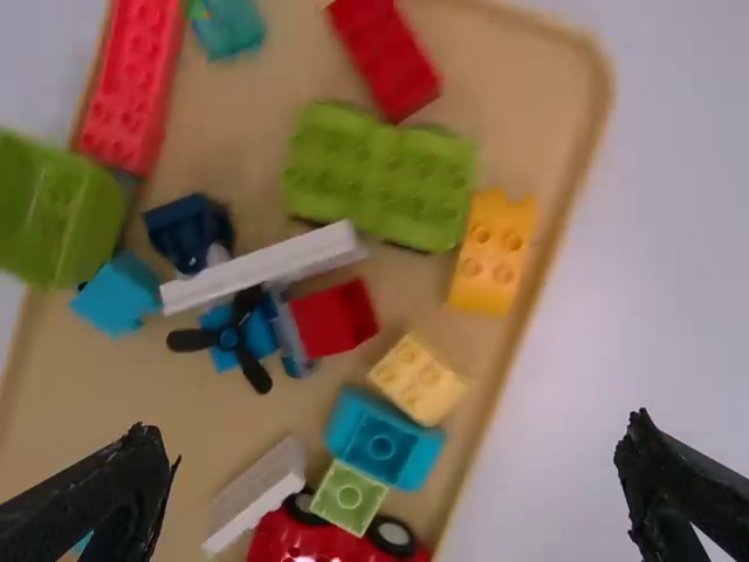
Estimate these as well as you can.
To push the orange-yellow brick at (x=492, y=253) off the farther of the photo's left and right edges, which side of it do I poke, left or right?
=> right
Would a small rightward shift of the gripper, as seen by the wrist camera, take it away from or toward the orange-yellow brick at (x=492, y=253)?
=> toward
